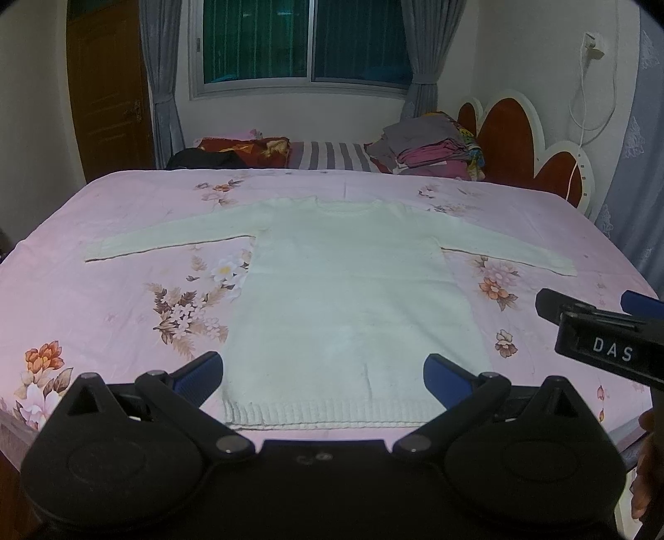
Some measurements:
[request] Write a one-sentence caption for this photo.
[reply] A pale long-sleeved sweater lies on a pink floral sheet in a bedroom, with black grippers in the foreground.
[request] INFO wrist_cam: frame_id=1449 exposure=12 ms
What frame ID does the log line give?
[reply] The log line gives frame ID 1449.
[request] What's the depth to the bed near 104,299?
[reply] About 16.9 inches.
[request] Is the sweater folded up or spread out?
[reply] Spread out flat
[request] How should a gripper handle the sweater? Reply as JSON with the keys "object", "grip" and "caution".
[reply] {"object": "sweater", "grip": "pinch the fabric gently at an edge", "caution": "avoid catching the sheet or stretching the knit"}
